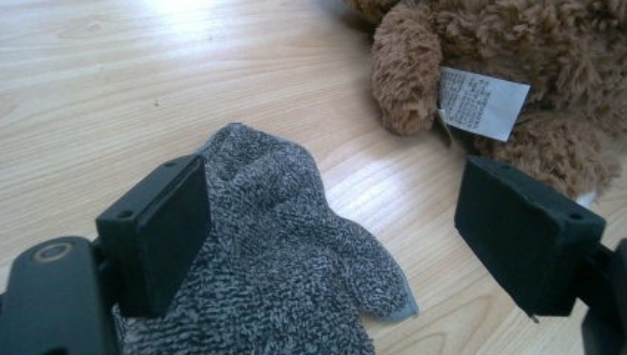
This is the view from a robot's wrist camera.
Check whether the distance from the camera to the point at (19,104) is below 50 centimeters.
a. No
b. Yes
b
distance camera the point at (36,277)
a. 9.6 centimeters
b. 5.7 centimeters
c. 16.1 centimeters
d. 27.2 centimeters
b
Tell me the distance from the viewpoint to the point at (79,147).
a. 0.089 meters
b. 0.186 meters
b
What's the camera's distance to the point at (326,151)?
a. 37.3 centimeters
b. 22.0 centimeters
b
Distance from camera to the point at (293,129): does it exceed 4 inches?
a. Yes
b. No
a
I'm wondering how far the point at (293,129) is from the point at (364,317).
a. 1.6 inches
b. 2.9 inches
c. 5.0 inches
c
